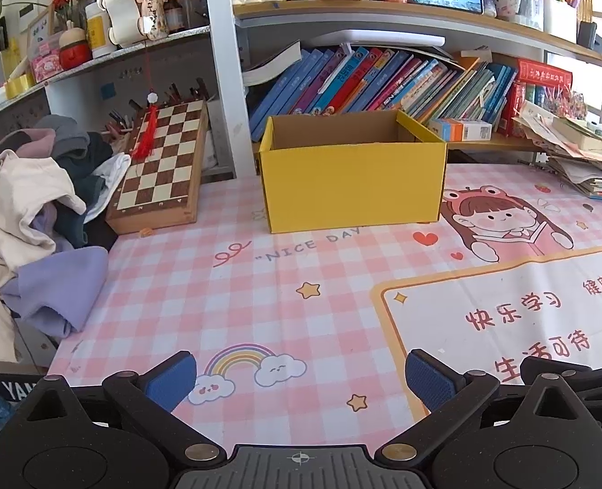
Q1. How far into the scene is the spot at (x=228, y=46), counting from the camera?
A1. 0.501 metres

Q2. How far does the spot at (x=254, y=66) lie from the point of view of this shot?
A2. 0.573 metres

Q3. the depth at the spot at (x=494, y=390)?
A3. 0.076 metres

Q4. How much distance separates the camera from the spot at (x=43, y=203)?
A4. 0.339 metres

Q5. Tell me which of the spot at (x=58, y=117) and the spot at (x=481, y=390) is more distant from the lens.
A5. the spot at (x=58, y=117)

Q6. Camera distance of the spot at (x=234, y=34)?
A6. 0.497 metres

